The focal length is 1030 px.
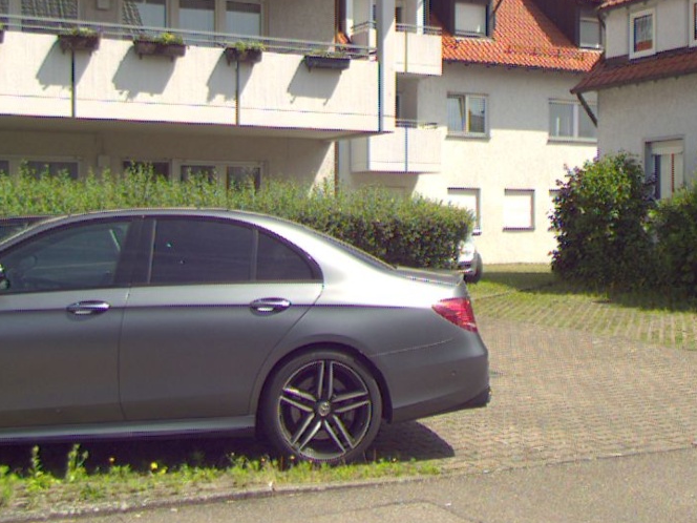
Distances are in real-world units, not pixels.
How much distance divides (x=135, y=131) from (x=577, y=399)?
36.2 ft

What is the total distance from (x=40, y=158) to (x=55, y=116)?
139 centimetres

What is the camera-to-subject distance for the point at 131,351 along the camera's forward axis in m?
5.75

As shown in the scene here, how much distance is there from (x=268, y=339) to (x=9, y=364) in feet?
4.60

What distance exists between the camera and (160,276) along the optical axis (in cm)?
585

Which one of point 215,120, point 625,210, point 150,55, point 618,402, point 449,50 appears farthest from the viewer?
point 449,50

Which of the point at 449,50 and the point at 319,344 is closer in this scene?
the point at 319,344

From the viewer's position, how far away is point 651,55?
2127 cm

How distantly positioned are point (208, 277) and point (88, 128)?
38.6 feet

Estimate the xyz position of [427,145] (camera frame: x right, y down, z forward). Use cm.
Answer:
(229, -323, 2986)

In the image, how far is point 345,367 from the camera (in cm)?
596

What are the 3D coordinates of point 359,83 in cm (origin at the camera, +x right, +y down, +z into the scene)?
(17, -279, 1669)

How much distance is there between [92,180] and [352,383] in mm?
8624

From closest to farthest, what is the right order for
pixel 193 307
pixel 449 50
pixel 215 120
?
pixel 193 307, pixel 215 120, pixel 449 50

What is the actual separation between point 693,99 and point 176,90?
1074cm

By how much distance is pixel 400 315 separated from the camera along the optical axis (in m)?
6.13

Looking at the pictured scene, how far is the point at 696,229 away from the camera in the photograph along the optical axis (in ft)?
54.6

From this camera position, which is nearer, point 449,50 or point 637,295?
point 637,295

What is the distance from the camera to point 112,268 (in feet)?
18.7

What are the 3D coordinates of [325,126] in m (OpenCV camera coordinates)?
(-0.39, -2.26, 17.88)

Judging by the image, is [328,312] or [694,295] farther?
[694,295]

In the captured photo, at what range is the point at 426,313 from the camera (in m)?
6.12

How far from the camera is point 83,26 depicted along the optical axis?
14.4 metres
